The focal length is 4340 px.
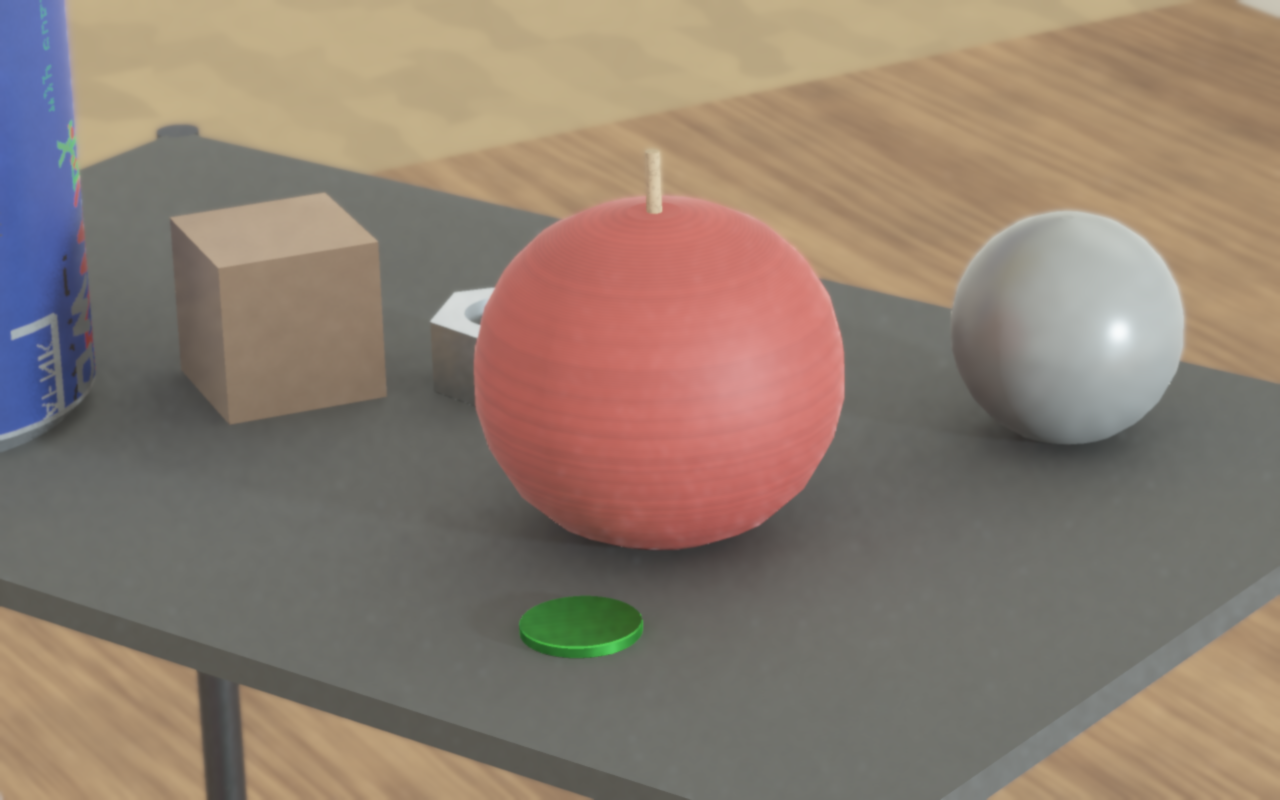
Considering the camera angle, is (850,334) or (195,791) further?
(195,791)

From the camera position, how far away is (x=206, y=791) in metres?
0.97

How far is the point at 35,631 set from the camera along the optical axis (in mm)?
1287

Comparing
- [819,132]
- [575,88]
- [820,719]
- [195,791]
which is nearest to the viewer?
[820,719]

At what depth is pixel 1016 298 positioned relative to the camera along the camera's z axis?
2.374 feet

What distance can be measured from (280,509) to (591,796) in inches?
4.42

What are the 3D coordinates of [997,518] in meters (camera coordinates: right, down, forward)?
(0.059, 0.020, 0.716)

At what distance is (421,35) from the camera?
4.84 metres

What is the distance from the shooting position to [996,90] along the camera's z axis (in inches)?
68.45

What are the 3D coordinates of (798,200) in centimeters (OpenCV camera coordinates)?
(5.9, -7.5, 162.3)

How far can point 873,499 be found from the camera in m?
0.72

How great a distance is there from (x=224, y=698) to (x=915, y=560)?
298 millimetres

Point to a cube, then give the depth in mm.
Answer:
(278, 307), 760 mm

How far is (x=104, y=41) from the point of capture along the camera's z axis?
4.86m

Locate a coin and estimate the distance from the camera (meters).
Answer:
(581, 627), 0.677 meters

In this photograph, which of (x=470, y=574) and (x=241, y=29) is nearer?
(x=470, y=574)

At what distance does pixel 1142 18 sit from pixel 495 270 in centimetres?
102.7

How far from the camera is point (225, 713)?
96.5cm

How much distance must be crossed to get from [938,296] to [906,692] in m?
0.87
